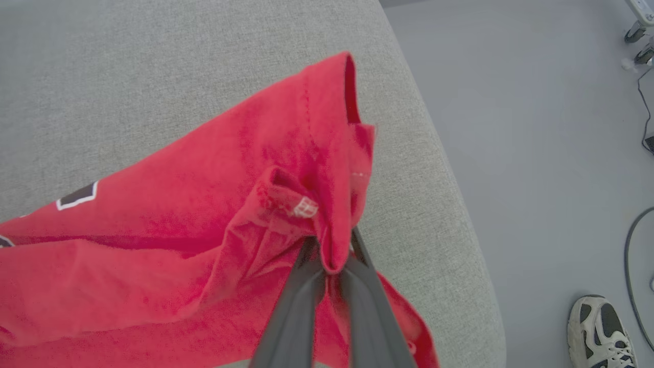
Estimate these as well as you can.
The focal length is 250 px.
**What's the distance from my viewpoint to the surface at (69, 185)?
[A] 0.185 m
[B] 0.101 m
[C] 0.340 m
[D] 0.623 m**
[A] 0.185 m

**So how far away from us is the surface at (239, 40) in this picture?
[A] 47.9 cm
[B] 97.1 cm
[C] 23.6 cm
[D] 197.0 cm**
[C] 23.6 cm

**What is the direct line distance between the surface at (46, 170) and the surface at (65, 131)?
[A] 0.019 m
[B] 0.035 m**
[B] 0.035 m

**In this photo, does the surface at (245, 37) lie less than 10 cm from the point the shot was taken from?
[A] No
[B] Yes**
[A] No

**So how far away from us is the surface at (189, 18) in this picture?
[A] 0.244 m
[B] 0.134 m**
[A] 0.244 m

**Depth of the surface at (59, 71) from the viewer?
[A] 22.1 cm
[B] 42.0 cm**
[A] 22.1 cm

